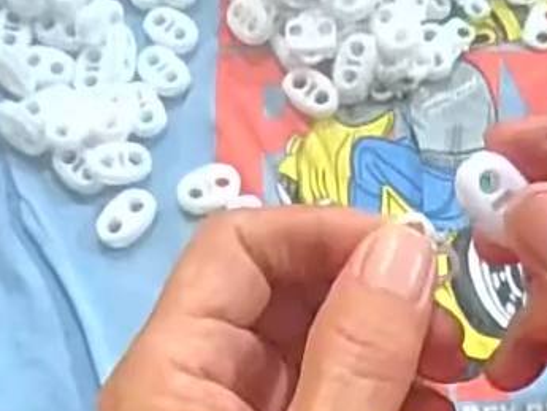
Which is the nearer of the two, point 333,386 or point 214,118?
point 333,386

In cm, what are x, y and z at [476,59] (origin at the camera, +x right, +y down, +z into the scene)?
(7.6, -5.5, 34.1)

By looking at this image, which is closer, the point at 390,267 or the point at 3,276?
the point at 390,267

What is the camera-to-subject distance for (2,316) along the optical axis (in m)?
0.321

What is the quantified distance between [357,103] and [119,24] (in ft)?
0.312

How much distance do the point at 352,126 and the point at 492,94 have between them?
0.173 ft

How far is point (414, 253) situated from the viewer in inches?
7.97

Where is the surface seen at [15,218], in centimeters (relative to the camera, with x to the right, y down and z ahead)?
(-9.1, 0.4, 33.0)

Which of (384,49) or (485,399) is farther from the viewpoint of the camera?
(384,49)

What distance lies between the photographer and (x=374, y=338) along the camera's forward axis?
18.3 centimetres

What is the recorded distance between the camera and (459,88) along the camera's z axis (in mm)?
337

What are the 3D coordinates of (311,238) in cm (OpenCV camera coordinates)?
(0.9, 0.8, 20.8)

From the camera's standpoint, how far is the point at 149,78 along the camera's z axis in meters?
0.343

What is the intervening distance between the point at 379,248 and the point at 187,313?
0.044 meters

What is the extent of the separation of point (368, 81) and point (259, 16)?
1.92 inches

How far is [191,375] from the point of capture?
0.193 metres

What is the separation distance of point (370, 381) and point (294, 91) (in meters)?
0.177

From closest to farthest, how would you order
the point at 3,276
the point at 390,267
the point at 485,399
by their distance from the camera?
the point at 390,267 < the point at 485,399 < the point at 3,276

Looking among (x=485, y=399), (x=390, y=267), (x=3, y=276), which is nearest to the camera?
(x=390, y=267)

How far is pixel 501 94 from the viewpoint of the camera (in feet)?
1.097

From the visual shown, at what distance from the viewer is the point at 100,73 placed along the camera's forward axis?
1.132 feet

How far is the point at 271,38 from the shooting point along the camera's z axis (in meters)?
0.343
